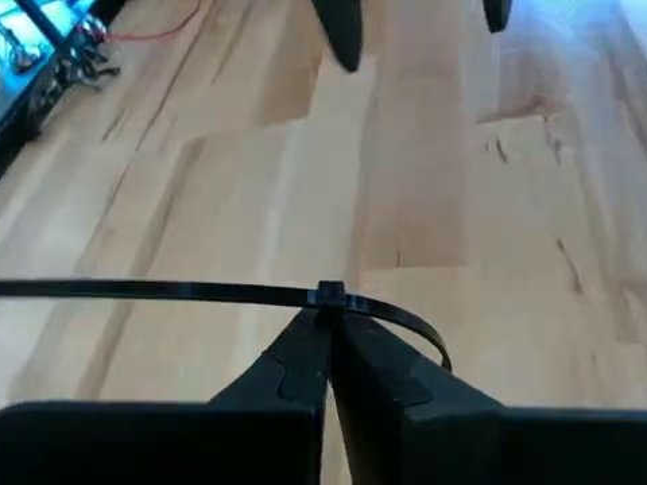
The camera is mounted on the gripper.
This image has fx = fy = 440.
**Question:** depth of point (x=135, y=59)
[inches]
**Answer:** about 15.8 inches

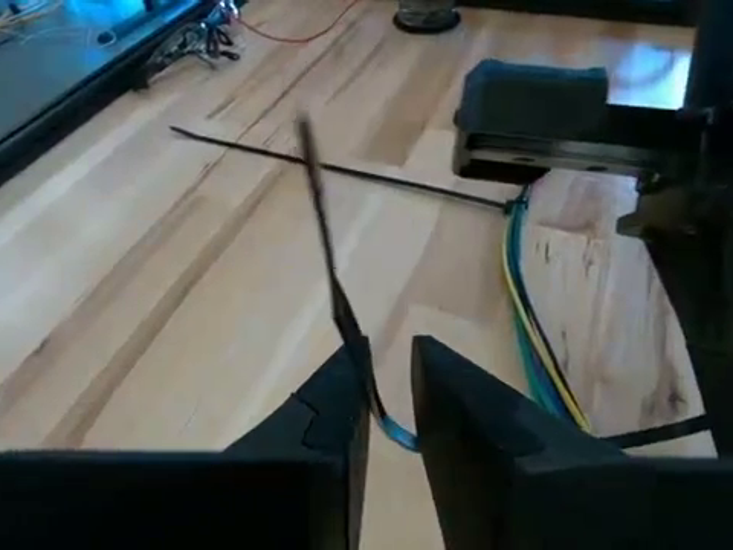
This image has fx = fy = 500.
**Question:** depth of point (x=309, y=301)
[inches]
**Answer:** about 10.7 inches

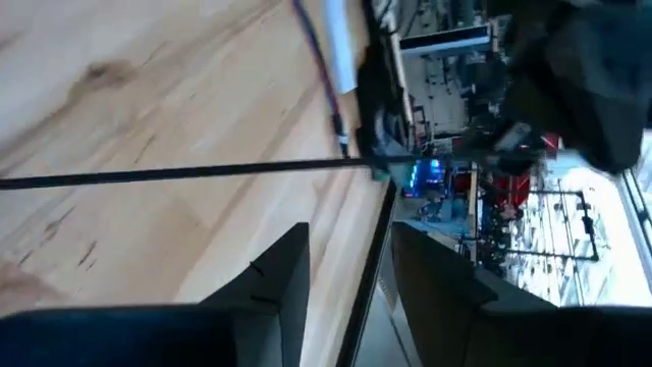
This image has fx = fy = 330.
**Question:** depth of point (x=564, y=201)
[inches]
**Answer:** about 122.0 inches

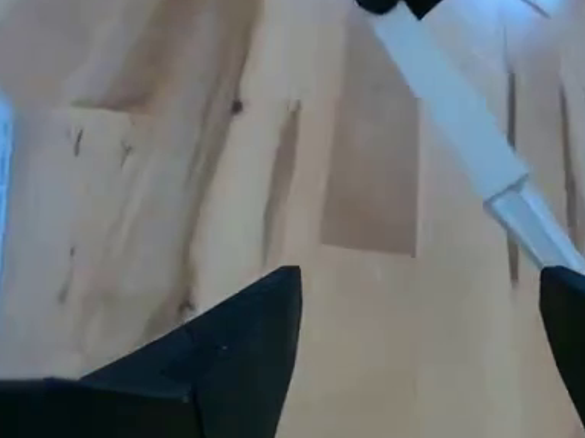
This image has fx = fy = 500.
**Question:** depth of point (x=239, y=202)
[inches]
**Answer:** about 8.9 inches

